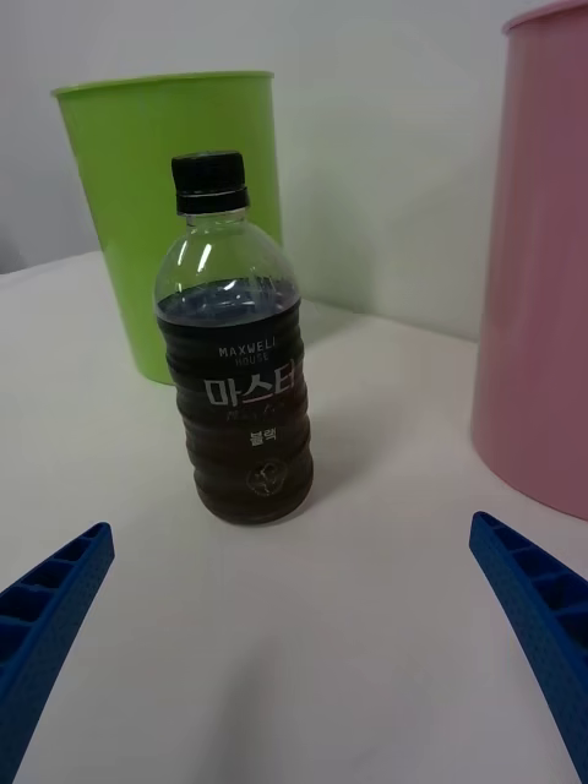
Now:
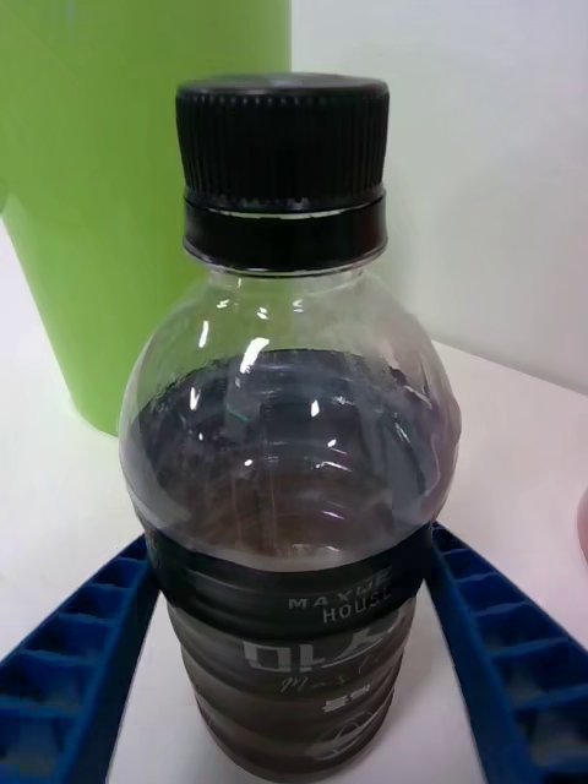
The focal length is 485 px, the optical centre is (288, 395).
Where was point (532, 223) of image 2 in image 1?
[451, 229]
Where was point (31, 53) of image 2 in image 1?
[123, 143]
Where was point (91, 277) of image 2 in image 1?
[150, 268]
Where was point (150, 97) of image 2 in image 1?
hidden
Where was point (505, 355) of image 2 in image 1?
[449, 330]
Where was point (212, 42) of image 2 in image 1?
[219, 129]
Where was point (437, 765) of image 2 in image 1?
[346, 520]
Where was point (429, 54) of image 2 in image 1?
[372, 122]
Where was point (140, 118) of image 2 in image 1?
hidden
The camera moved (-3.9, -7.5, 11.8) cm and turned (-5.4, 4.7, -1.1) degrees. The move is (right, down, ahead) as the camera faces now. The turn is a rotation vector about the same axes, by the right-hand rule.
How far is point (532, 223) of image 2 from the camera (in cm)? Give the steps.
Same point in image 1: (451, 229)
Lens distortion: small
With the camera's turn undone = (451, 229) rotated by (5.4, -4.7, 1.1) degrees = (417, 184)
Disparity in x = 417 - 532 = -115 px
Pixels from centre = 417 - 288 = 129 px
Depth = (focal length * move right - pixels from centre * move ahead) / disparity = (485 * (-3.9) - 129 * 11.8) / (-115) = (-1891.5 - 1522.2) / (-115) = -3413.7 / (-115) = 29.7 cm
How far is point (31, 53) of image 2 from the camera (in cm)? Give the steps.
Same point in image 1: (123, 143)
Lens distortion: too large to triangulate
Estimated depth ≈ 16.6 cm
